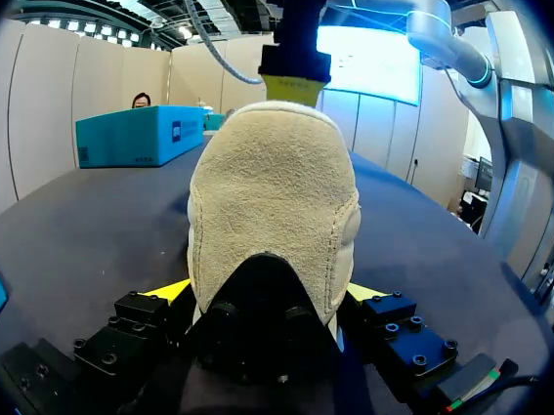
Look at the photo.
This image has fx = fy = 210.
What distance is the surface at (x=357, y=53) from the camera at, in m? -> 1.279
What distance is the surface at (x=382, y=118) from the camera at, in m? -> 1.865
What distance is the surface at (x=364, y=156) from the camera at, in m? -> 2.097
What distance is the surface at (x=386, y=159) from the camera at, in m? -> 2.024
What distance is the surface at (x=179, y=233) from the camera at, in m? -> 0.195
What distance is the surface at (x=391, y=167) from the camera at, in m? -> 2.159
